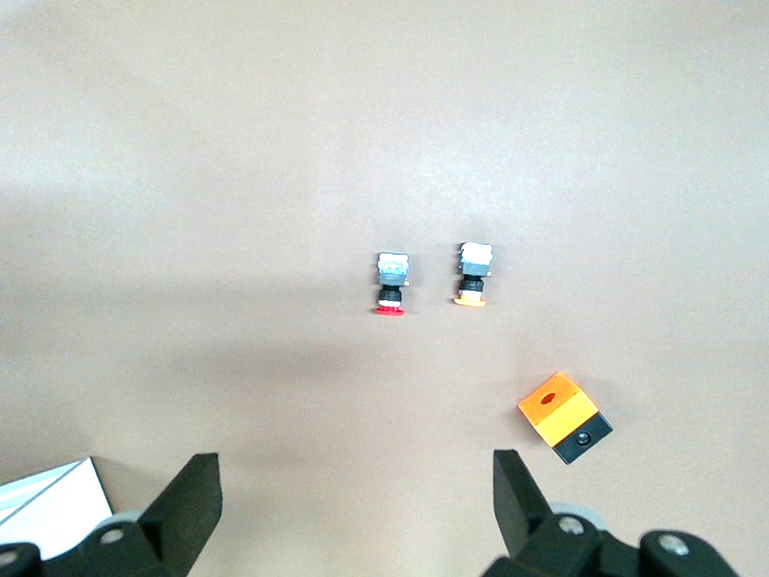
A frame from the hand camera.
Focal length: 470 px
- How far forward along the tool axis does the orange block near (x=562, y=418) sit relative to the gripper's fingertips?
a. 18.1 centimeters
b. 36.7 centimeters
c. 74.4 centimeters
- b
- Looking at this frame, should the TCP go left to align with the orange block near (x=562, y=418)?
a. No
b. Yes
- a
